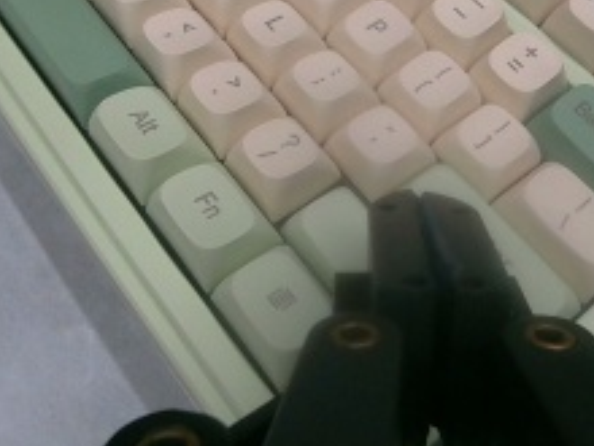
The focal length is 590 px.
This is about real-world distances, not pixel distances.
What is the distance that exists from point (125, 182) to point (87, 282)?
0.089 feet

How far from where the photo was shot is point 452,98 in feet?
0.409

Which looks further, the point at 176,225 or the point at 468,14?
the point at 468,14

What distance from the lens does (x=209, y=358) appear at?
108mm

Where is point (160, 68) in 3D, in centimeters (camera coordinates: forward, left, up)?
(13.2, 2.9, 3.3)

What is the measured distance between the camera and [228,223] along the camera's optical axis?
112 mm

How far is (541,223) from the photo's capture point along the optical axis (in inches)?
4.39

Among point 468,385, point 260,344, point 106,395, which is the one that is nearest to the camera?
point 468,385

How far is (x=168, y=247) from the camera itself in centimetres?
12.2

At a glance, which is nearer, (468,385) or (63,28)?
(468,385)

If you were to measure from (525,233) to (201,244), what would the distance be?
0.063 metres

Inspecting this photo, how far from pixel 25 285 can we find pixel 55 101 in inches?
1.60

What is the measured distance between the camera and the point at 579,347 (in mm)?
65

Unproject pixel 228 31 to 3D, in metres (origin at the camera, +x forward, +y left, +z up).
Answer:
(0.139, 0.015, 0.044)

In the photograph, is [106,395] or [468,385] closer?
[468,385]

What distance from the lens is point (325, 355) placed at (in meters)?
0.067

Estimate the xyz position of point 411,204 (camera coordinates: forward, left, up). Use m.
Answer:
(0.093, -0.019, 0.003)

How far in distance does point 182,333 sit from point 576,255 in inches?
2.99

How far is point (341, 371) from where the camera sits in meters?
0.065

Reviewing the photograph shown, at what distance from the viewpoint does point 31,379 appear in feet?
0.415

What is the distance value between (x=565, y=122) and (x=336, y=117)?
0.160 ft

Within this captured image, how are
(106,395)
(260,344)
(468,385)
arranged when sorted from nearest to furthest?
(468,385), (260,344), (106,395)
